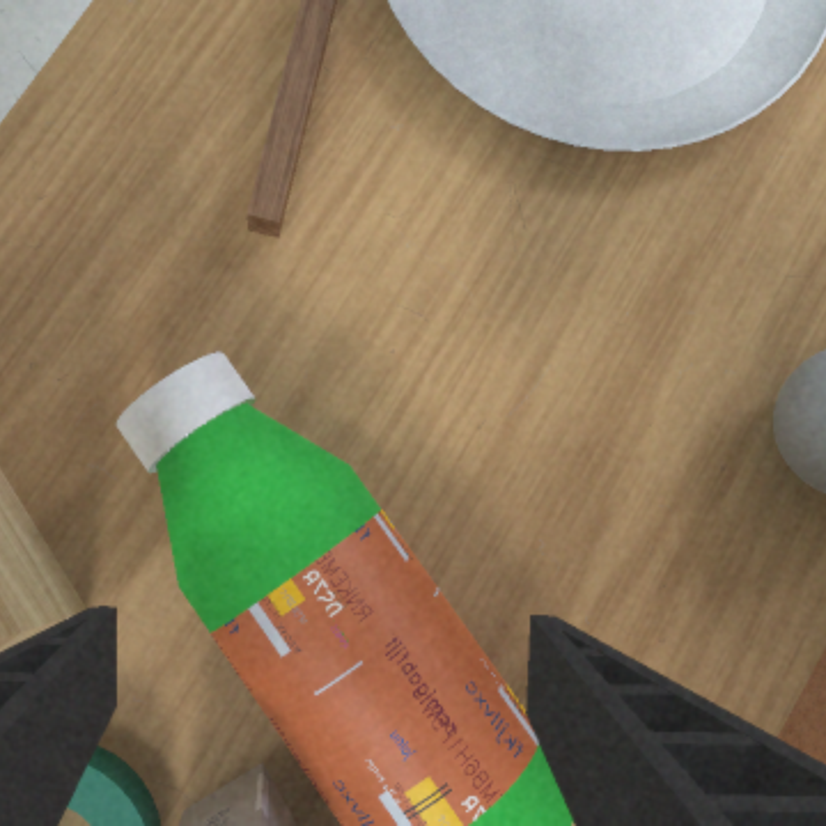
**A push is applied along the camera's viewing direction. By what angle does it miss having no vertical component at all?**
about 78°

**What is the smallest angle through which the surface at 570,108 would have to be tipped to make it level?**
about 15°

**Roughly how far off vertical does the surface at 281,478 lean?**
about 58°

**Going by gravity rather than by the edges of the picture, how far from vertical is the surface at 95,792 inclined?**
about 90°

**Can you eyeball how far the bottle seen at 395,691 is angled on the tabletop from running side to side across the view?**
about 54°

